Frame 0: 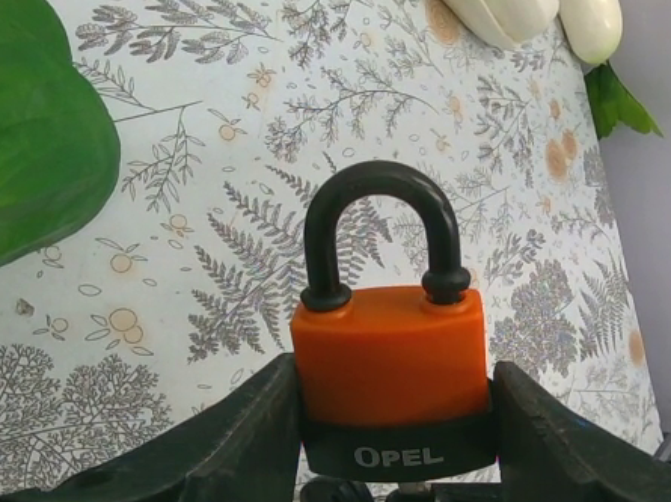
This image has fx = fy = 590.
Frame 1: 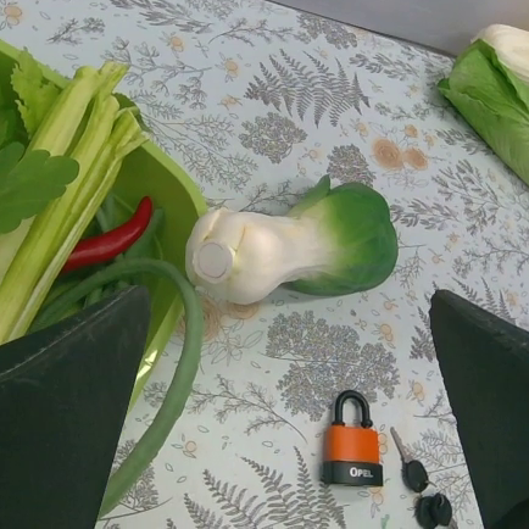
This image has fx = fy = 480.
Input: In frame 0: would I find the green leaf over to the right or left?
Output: Right
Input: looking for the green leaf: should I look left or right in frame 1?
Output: Left
